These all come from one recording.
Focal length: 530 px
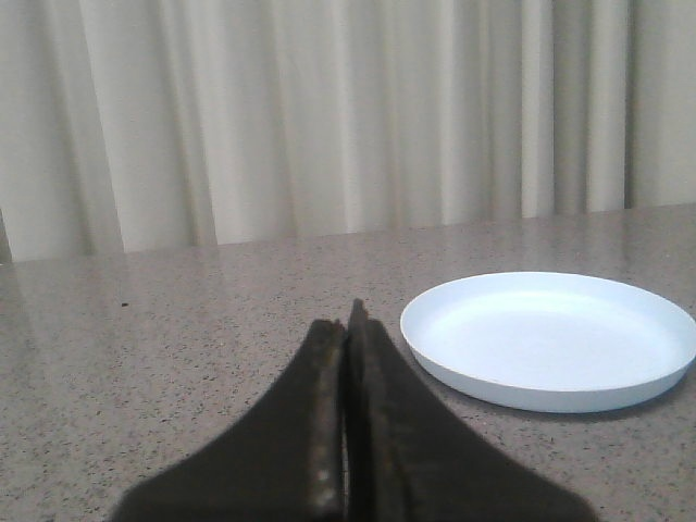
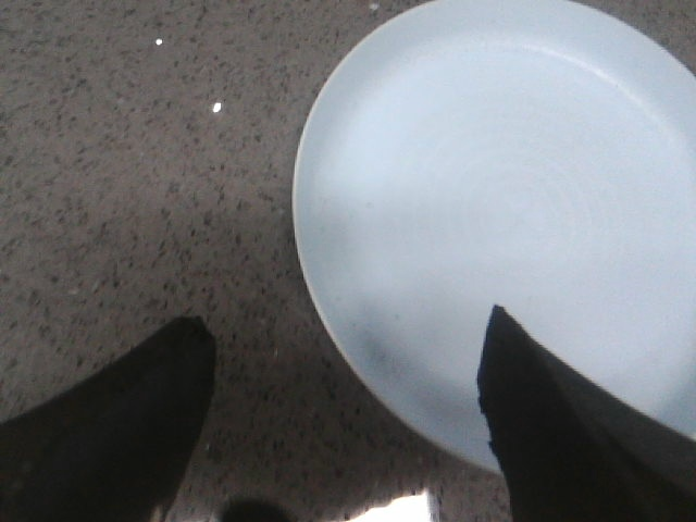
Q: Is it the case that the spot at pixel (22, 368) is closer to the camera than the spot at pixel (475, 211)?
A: Yep.
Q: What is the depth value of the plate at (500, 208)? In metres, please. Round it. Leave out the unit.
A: 0.22
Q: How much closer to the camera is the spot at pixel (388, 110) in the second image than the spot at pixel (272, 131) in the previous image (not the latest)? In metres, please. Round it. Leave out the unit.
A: 0.47
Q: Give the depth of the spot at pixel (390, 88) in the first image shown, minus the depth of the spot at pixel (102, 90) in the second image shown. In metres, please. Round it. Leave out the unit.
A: 0.47
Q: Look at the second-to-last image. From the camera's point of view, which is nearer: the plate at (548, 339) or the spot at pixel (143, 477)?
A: spot at pixel (143, 477)
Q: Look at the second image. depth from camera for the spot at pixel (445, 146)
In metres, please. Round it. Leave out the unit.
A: 0.22
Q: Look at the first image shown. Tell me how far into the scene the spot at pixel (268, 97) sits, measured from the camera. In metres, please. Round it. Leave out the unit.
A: 0.68
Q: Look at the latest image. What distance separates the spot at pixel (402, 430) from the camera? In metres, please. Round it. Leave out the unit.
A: 0.19
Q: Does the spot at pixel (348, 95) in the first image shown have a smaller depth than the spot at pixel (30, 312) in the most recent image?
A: Nope.
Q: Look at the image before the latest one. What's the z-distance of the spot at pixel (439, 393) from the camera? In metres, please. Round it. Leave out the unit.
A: 0.32
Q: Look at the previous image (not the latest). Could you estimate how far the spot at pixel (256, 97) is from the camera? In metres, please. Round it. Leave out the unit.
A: 0.67
